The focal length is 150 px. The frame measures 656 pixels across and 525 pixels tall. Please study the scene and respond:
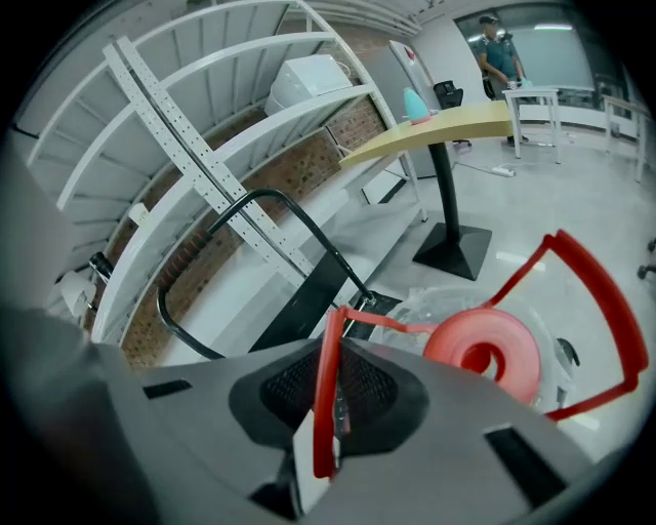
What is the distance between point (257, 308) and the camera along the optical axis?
45.54 inches

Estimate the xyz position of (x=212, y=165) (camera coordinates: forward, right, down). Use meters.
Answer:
(0.386, -0.397, -0.329)

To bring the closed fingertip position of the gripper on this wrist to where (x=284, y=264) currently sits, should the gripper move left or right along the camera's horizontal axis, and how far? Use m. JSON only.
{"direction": "left", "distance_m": 0.189}

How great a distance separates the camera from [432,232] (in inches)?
39.38

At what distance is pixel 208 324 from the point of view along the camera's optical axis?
0.536 metres

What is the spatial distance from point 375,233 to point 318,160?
835mm

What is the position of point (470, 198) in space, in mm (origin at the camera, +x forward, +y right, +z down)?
(1002, 1172, -566)

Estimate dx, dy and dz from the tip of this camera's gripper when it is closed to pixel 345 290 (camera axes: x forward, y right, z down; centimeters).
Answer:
(78.4, 8.3, 9.6)

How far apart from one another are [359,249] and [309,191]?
0.689m

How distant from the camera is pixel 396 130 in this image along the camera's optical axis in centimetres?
53.0

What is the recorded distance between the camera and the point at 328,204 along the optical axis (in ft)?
2.208

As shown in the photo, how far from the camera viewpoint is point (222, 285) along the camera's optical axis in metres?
0.720

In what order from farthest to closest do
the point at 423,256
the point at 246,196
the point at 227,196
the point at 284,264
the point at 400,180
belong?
the point at 400,180
the point at 423,256
the point at 284,264
the point at 227,196
the point at 246,196

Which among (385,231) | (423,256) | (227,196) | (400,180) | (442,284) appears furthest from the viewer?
(400,180)

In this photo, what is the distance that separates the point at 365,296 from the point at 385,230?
56.5cm

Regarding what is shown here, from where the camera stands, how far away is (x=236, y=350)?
1113mm

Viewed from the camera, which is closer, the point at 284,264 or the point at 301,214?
the point at 301,214

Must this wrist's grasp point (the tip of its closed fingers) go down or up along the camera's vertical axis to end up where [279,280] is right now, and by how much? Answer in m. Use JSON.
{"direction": "down", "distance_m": 0.072}

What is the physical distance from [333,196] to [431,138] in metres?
0.473

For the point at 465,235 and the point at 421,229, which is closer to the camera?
the point at 465,235

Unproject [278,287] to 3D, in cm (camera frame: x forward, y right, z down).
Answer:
(121.8, -44.3, 18.4)

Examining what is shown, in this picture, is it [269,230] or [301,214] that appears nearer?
[301,214]

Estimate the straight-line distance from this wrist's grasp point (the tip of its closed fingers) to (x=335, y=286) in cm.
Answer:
46.2

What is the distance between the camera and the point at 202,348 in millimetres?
321

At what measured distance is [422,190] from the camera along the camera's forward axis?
1491mm

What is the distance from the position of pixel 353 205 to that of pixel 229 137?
120.4cm

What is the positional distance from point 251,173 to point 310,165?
51.8cm
